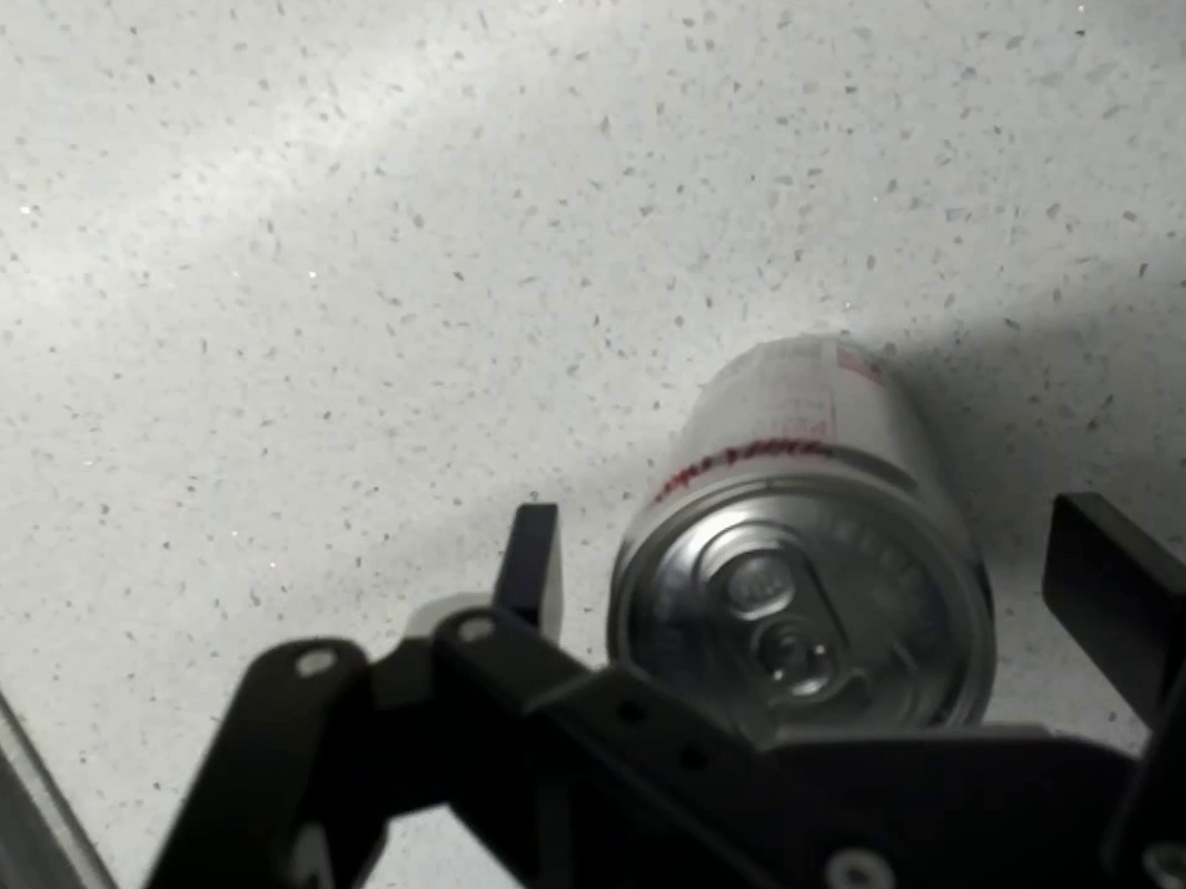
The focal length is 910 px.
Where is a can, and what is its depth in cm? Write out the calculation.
Position in the image: (800, 589)
Edges: (618, 557), (962, 522)
Span in pixels = sqrt((962 - 618)**2 + (557 - 522)**2) = 346 px
Actual span ~ 4.9 cm
Distance = focal length * actual span / span in pixels = 910 * 4.9 / 346 = 12.9 cm
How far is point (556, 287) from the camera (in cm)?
21.9
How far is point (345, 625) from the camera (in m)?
0.25
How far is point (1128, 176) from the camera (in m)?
0.19
